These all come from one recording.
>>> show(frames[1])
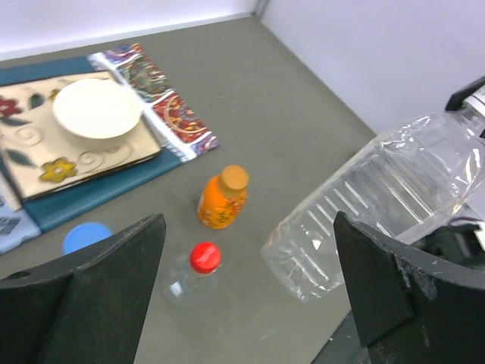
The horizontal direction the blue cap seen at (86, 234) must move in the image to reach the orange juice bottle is right.
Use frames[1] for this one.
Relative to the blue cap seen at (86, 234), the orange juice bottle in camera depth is farther.
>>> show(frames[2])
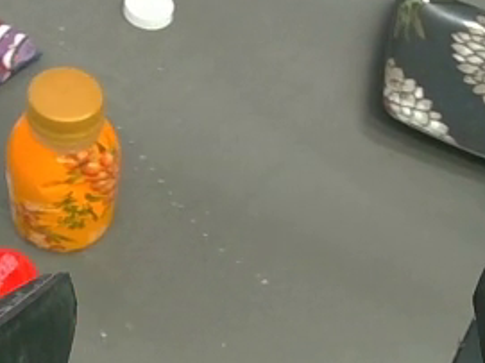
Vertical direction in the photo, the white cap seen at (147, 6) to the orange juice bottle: down.
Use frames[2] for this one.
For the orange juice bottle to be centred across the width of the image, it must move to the right.
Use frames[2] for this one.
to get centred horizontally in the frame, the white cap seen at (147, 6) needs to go right.
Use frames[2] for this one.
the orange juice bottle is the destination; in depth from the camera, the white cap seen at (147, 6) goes closer
